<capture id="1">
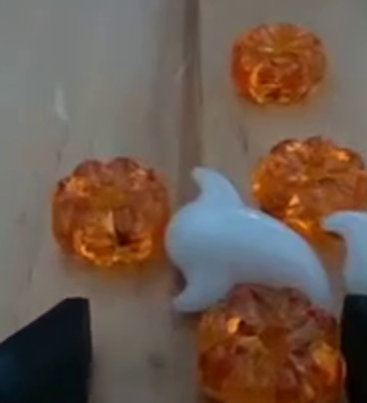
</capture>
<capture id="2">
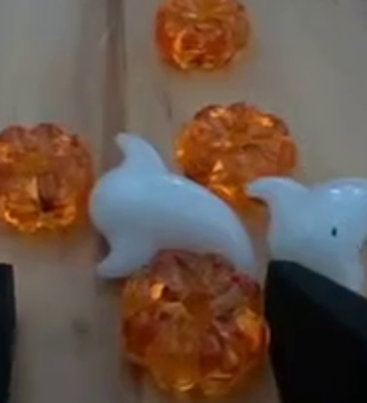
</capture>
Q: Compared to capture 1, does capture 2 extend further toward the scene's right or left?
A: right
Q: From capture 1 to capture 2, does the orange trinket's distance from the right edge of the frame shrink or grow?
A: grow
